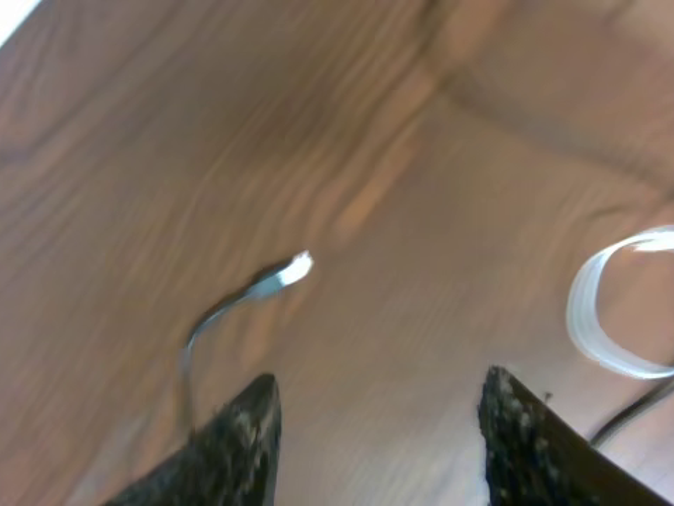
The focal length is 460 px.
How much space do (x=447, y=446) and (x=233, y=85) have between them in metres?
0.323

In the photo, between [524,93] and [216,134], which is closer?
[524,93]

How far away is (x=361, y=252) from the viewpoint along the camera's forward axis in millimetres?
342

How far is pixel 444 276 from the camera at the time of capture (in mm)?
330

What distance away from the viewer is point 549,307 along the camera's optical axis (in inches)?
12.39

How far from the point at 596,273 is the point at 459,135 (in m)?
0.142

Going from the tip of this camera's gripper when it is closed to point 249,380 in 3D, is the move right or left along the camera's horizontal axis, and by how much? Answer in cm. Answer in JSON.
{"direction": "left", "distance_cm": 7.1}

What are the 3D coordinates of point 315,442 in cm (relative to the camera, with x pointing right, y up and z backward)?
(-1.5, -13.5, -32.6)

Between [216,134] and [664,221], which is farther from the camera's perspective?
[216,134]

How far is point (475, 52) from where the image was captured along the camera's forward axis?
0.352 meters

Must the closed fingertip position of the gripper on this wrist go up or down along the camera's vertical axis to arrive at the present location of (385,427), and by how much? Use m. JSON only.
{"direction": "down", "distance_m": 0.089}

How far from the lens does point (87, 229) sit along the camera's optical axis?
1.241 feet

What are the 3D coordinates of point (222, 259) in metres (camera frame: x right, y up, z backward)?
(-0.087, -0.005, -0.358)

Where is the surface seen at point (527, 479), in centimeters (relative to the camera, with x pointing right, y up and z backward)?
(3.1, -3.6, -7.1)

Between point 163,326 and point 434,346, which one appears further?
point 163,326

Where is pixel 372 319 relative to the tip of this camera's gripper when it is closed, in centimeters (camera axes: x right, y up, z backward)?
(2.0, -1.4, -23.8)

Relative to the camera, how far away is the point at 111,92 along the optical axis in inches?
15.55

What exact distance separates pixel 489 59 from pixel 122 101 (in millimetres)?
302

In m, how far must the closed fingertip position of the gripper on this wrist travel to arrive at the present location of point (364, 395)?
0.241

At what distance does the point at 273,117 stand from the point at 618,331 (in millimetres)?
304

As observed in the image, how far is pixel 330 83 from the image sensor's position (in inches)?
14.42

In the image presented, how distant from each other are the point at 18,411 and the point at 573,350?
415 mm

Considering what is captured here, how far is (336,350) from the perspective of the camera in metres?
0.334

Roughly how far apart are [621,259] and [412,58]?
221mm

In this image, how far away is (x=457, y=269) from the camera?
1.079 feet
